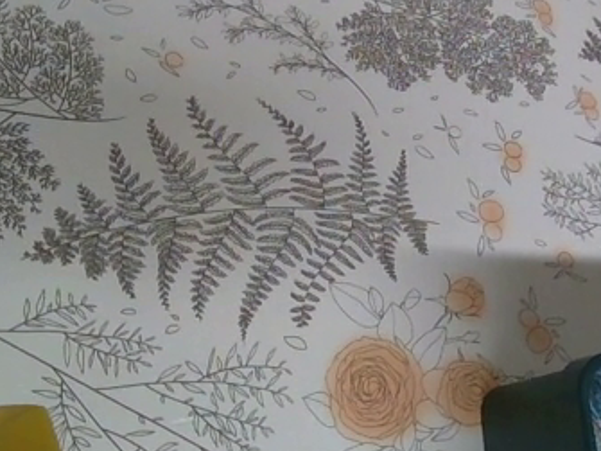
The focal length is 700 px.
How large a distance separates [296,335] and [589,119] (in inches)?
7.71

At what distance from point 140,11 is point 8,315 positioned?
13.6cm

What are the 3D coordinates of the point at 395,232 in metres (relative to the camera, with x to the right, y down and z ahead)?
(0.042, 0.003, 0.302)

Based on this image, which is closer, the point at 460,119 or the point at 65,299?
the point at 65,299

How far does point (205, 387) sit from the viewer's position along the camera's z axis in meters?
0.264

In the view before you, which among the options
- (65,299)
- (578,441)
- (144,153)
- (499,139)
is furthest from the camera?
(499,139)

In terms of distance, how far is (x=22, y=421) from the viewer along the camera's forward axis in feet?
0.306

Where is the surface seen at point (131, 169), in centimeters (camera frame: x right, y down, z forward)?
(-6.5, -2.2, 28.3)

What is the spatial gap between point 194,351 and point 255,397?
2.8 centimetres

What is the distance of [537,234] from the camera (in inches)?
12.59

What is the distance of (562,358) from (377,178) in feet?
0.375

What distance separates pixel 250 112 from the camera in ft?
0.997

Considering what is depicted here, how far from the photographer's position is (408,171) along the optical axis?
1.028 feet

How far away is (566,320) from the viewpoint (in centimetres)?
30.9

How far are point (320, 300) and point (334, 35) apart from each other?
0.420 feet

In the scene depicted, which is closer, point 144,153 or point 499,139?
point 144,153

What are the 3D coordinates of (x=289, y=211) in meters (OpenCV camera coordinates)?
(-0.004, -0.006, 0.294)

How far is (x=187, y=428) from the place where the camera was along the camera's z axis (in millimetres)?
258

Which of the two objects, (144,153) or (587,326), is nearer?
(144,153)

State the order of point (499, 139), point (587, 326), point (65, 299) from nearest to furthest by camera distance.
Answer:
point (65, 299), point (587, 326), point (499, 139)

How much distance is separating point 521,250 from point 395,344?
0.256ft

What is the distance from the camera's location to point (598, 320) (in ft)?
1.026

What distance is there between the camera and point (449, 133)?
32.6 centimetres
